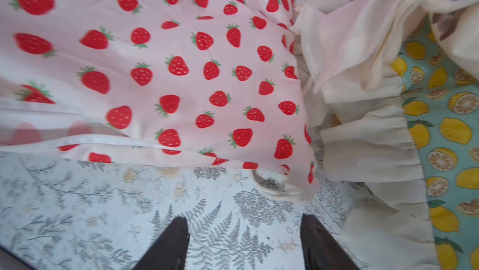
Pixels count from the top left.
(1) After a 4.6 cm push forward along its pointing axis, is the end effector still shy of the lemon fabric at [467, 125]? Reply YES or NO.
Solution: YES
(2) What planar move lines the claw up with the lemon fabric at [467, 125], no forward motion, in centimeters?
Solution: 20.4 cm right and 0.1 cm up
